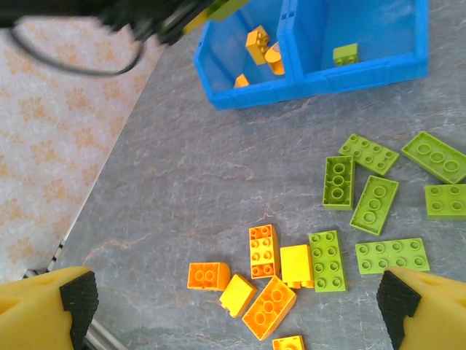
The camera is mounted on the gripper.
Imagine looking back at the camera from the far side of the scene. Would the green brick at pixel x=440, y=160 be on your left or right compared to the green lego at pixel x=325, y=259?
left
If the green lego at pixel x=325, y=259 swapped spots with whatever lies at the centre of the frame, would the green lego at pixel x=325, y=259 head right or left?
left
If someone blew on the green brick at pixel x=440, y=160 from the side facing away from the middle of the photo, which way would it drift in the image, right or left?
left
